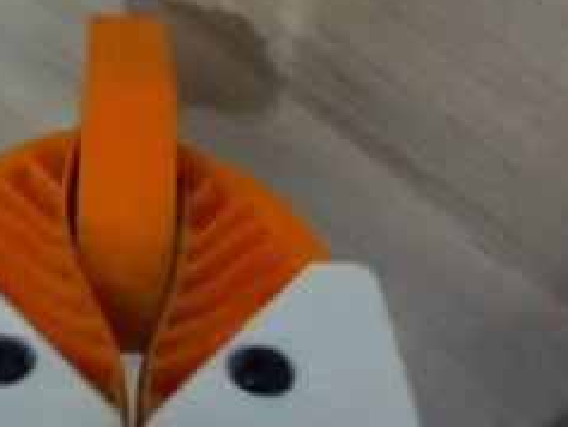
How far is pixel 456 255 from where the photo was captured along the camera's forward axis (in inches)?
11.09

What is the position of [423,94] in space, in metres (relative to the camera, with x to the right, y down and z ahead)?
(0.038, -0.034, 0.260)

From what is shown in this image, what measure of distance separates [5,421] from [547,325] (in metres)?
0.204

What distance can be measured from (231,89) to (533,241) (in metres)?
0.099

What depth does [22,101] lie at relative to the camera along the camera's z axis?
0.264 metres

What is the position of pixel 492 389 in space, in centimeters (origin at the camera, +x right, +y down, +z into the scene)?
(6.4, 5.5, 30.1)

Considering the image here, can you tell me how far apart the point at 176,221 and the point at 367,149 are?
10.7 cm

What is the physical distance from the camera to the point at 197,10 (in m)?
0.250

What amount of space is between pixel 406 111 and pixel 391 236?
40 mm

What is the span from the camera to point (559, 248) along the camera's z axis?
0.279 m

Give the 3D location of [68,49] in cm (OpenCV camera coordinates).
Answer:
(-6.4, -4.9, 25.5)

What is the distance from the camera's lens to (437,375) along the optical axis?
0.985 feet

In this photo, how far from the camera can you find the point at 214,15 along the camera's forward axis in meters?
0.251

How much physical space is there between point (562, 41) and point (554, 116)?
0.070ft

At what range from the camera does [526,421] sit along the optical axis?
0.305 meters

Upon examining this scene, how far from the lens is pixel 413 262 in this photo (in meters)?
0.284

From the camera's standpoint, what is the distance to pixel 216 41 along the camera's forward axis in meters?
0.254
